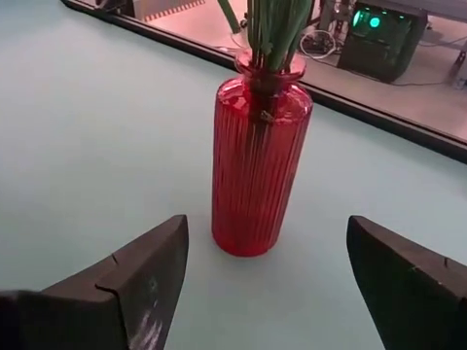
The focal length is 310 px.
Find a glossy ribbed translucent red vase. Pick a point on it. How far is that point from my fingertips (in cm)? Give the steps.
Where the fingertips would meet: pixel (270, 230), depth ≈ 10.9 cm
Glossy ribbed translucent red vase: pixel (263, 105), depth ≈ 14.4 cm
Ahead = object depth − fingertip depth = 14.4 − 10.9 = 3.5 cm
Right of the fingertips ≈ 0.0 cm
Down from the fingertips ≈ -5.1 cm
Distance = √(ahead² + right² + down²) = √(3.5² + 0.0² + (-5.1)²) = 6.2 cm
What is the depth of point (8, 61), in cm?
40.1
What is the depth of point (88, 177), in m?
0.266
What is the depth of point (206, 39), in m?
2.481
